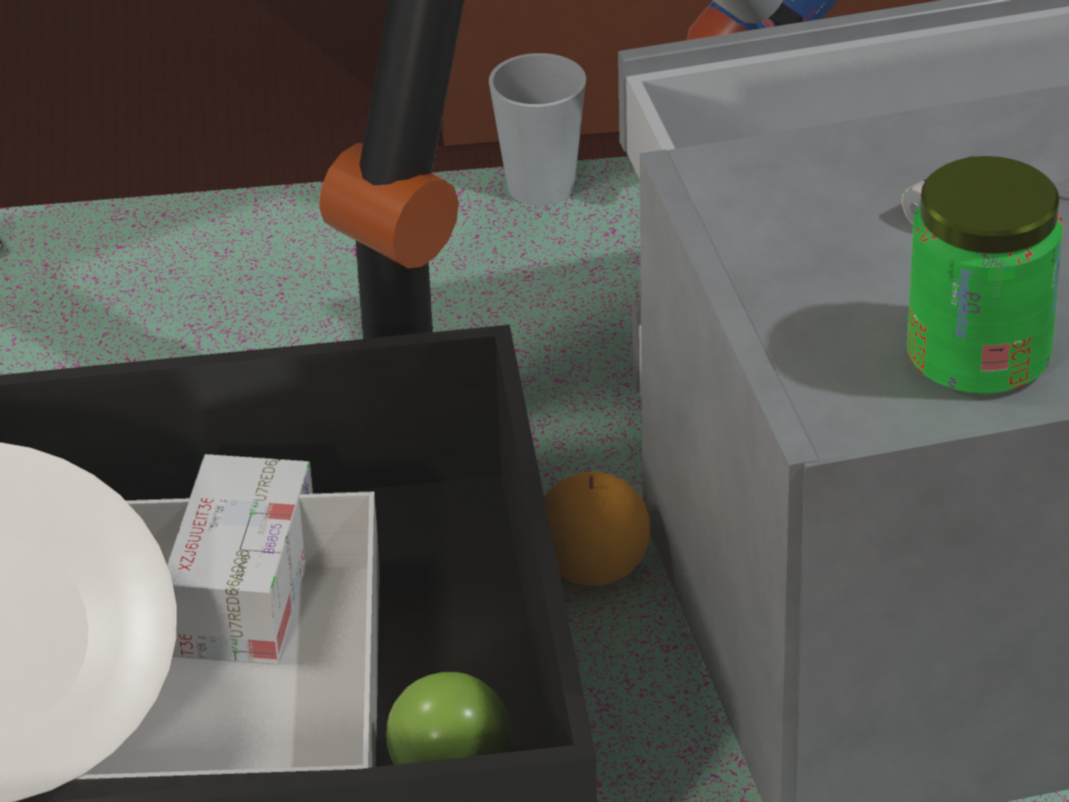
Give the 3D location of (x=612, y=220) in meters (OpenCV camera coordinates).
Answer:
(0.057, -0.133, 2.457)

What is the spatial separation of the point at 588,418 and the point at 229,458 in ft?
0.876

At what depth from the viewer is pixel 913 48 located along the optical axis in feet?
7.120

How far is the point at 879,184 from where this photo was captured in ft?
6.507

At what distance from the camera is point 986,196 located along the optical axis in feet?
5.842

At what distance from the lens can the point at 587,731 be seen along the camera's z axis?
1.869 m

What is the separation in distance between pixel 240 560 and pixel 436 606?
0.137m

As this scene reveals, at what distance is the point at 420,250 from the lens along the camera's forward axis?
2.144 metres

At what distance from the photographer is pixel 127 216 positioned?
2478mm

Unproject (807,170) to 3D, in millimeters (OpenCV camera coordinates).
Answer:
(163, -138, 1997)

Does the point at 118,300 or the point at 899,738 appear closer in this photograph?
the point at 899,738

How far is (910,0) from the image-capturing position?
3.608 m

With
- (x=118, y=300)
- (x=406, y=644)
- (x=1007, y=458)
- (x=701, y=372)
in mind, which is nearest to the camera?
(x=1007, y=458)

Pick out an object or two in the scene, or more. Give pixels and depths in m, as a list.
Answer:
- cup (538,125): 2.419 m
- box (239,559): 2.072 m

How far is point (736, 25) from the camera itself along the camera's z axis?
2364 mm

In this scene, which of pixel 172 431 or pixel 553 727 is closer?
pixel 553 727

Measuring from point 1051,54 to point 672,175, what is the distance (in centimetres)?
34.2

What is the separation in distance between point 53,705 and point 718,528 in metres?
0.406
